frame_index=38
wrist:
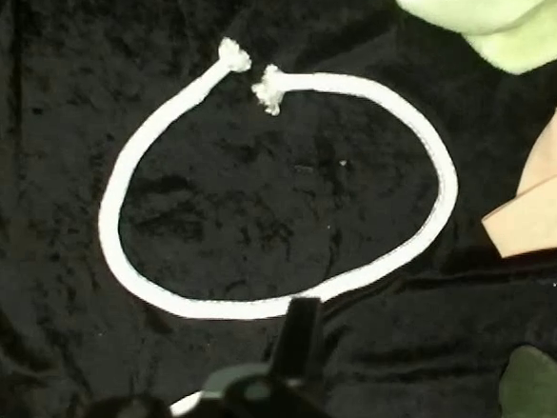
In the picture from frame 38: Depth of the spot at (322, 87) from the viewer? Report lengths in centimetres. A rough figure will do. 51cm
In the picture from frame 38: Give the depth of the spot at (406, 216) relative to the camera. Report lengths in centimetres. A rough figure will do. 52cm
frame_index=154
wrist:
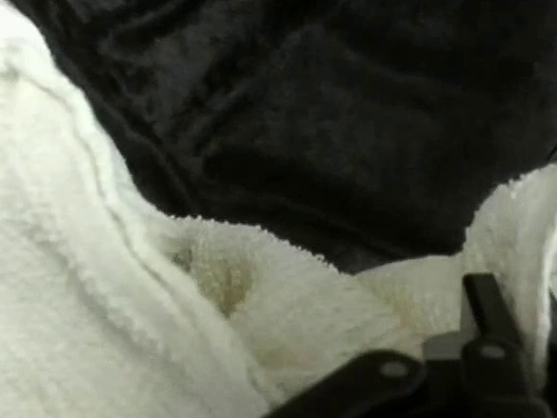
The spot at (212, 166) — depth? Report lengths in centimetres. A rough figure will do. 29cm
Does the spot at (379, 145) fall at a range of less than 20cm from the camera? No
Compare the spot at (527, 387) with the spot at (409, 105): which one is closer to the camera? The spot at (527, 387)
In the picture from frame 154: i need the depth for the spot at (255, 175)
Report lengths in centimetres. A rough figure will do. 30cm
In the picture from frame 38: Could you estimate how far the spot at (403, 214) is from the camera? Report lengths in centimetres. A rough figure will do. 52cm
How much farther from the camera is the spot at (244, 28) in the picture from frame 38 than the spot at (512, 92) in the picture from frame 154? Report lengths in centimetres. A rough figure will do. 22cm
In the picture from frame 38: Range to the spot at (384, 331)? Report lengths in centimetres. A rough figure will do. 53cm
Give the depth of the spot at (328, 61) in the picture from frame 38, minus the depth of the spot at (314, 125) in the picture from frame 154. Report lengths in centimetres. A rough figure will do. 22cm
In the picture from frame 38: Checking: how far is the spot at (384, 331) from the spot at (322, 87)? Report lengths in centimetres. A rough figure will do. 19cm
